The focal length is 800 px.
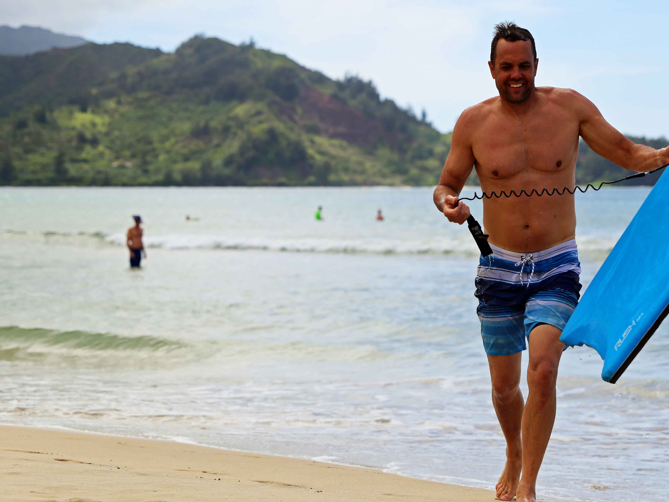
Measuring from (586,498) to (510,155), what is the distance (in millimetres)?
1945

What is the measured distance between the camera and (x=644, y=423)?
19.7 ft

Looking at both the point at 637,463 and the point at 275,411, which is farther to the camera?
the point at 275,411

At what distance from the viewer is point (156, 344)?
1020 cm

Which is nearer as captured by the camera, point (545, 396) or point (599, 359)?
point (545, 396)

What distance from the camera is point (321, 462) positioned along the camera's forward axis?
5.05m

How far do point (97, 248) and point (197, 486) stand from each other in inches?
1151

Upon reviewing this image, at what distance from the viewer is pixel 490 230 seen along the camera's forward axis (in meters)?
3.81

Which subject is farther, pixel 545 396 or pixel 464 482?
pixel 464 482

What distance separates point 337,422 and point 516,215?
3.05 m

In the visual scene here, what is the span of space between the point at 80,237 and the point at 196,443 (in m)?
35.4

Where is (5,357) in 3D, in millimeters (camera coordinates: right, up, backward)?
(-3854, -1243, -9619)

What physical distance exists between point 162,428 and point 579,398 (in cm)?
353

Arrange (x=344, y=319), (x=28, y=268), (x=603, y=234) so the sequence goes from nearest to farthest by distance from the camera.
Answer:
1. (x=344, y=319)
2. (x=28, y=268)
3. (x=603, y=234)

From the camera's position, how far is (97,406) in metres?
6.93

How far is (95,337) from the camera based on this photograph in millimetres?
10580

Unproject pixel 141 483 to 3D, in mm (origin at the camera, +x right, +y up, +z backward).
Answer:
(-907, -1091, -3832)

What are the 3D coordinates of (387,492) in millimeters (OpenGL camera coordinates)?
(272, -1225, -4073)

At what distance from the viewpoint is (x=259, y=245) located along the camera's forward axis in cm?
3254

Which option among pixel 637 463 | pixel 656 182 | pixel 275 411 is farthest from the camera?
pixel 275 411

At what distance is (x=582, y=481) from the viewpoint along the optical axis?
15.0 feet

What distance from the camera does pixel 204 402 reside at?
7106mm

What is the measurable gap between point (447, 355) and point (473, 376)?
4.01 ft
